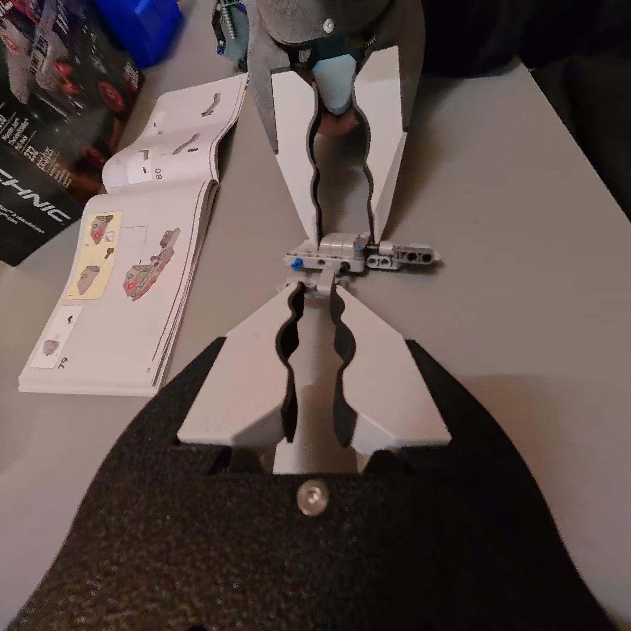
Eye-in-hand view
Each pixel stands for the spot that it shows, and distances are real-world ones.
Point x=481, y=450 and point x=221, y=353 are 8 cm apart.
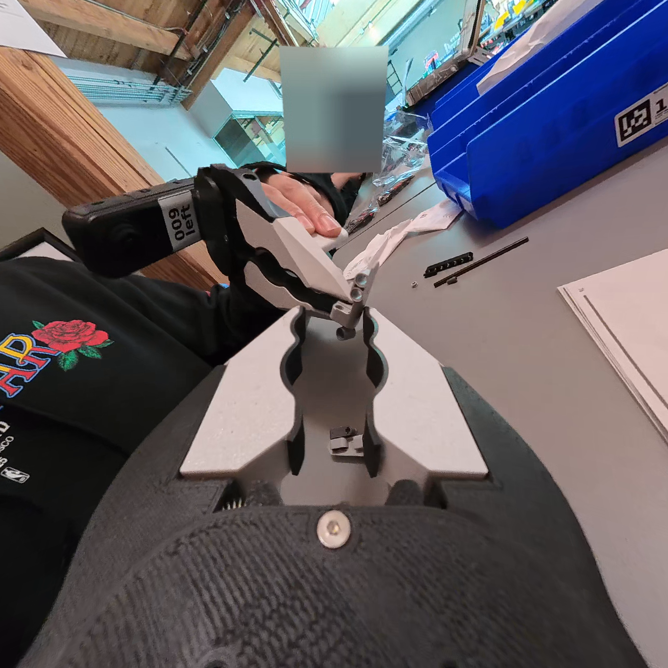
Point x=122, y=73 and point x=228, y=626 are 533 cm apart.
